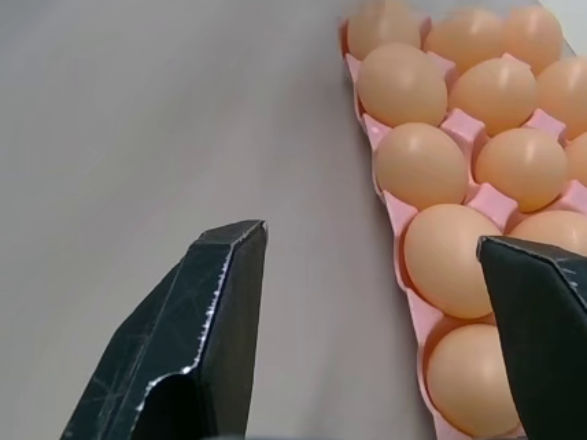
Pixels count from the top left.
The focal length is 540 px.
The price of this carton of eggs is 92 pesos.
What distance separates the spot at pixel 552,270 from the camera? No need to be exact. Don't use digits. Seven centimetres
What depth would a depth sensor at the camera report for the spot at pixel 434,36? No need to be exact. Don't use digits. Twenty-nine centimetres
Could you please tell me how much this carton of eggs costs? This carton of eggs costs 92 pesos.
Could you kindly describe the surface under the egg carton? It is a plain, smooth grey surface.
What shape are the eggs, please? The eggs are rounded ovals.
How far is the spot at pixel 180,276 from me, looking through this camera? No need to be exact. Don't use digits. Seven centimetres
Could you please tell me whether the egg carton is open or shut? The egg carton is open.
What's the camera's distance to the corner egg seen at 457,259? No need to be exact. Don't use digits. Twenty centimetres
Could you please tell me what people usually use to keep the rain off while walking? An umbrella
